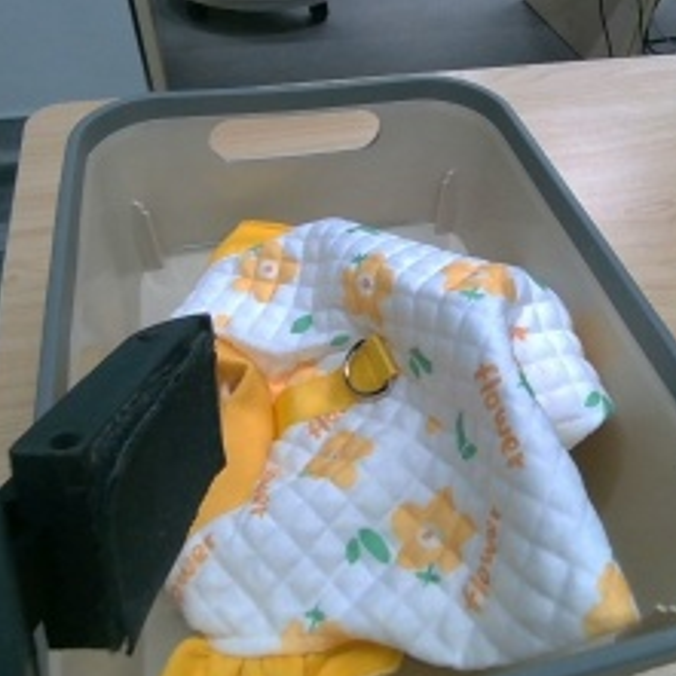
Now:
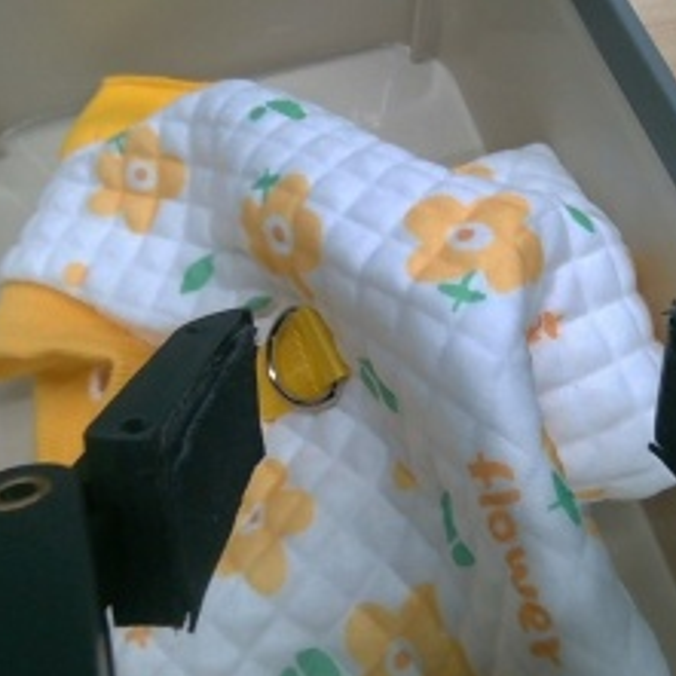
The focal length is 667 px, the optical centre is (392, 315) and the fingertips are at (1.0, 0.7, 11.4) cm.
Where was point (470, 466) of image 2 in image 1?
[475, 374]
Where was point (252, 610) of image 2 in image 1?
[334, 498]
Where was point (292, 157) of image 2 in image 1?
[374, 247]
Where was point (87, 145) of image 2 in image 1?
[231, 254]
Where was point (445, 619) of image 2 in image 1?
[457, 505]
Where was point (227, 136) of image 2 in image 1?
[332, 241]
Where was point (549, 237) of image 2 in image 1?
[519, 285]
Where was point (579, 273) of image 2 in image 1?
[537, 311]
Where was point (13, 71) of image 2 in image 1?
[184, 214]
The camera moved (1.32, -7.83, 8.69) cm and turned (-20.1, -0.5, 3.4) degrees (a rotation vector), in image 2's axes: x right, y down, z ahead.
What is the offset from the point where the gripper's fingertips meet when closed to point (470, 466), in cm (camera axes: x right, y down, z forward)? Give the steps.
In image 1: (475, 374)
Lens distortion: small
Without the rotation = (475, 374) rotated by (20.1, 0.5, -3.4) degrees = (480, 130)
Disparity in y = 130 - 466 = -336 px
Pixels from centre = 130 - 315 = -185 px
Depth = (focal length * move down - pixels from centre * move ahead) / disparity = (667 * (-7.83) - (-185) * 8.69) / (-336) = (-5222.61 - (-1607.65)) / (-336) = -3614.96 / (-336) = 10.8 cm
Right of the camera = (x - centre x) * depth / focal length = (470 - 392) * 10.8 / 667 = 1.3 cm
Down from the camera = (y - centre y) * depth / focal length = (466 - 315) * 10.8 / 667 = 2.4 cm
Offset = (right, down, depth) - fingertips = (1.3, 2.4, 10.8) - (1.0, 0.7, 11.4) = (0.3, 1.7, -0.6) cm
If I closed now, would that point be between the fingertips? maybe
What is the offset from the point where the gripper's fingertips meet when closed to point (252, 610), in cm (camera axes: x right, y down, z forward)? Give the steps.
In image 1: (334, 498)
Lens distortion: small
Without the rotation = (334, 498) rotated by (20.1, 0.5, -3.4) degrees = (345, 262)
Disparity in y = 262 - 610 = -348 px
Pixels from centre = 262 - 315 = -53 px
Depth = (focal length * move down - pixels from centre * move ahead) / disparity = (667 * (-7.83) - (-53) * 8.69) / (-348) = (-5222.61 - (-460.57)) / (-348) = -4762.04 / (-348) = 13.7 cm
Right of the camera = (x - centre x) * depth / focal length = (252 - 392) * 13.7 / 667 = -2.9 cm
Down from the camera = (y - centre y) * depth / focal length = (610 - 315) * 13.7 / 667 = 6.1 cm
Offset = (right, down, depth) - fingertips = (-2.9, 6.1, 13.7) - (1.0, 0.7, 11.4) = (-3.9, 5.4, 2.3) cm
If I closed now, would that point be between the fingertips? no
